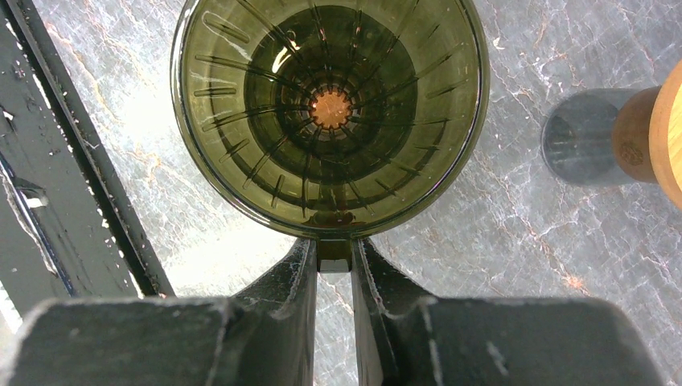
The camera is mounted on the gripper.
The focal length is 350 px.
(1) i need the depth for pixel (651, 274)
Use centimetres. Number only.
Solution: 34.5
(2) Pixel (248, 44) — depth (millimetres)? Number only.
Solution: 135
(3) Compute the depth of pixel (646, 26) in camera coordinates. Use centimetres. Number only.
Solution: 31.7
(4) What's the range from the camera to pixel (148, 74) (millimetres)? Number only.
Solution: 310
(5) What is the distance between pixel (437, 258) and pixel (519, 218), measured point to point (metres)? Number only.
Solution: 0.088
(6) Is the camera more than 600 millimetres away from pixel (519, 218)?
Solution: No
